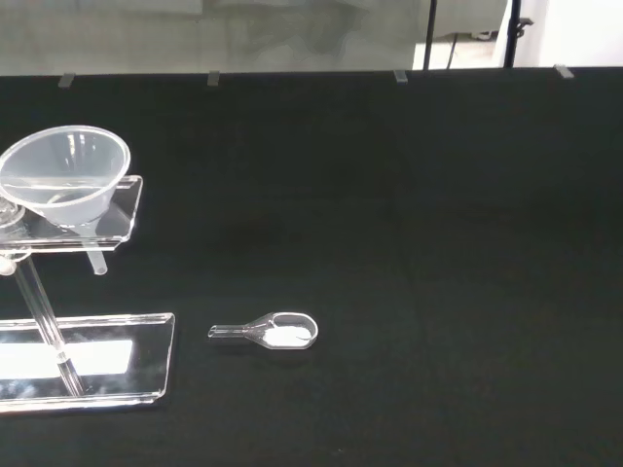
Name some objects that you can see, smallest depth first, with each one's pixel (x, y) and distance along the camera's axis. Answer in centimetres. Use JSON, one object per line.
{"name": "translucent plastic funnel", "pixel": [69, 176], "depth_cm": 45.4}
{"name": "clear acrylic stand", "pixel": [48, 362], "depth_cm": 55.7}
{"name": "clear glass flask", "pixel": [276, 330], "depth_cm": 58.6}

